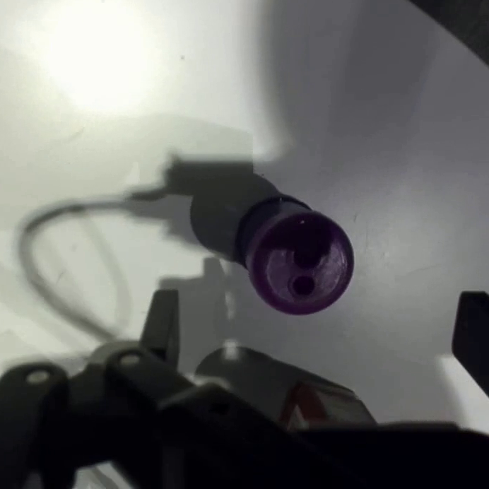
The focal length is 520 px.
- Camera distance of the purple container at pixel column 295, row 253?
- The purple container at pixel column 295, row 253 sits about 22.4 centimetres away.
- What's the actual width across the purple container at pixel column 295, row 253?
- My estimate is 4.5 centimetres.
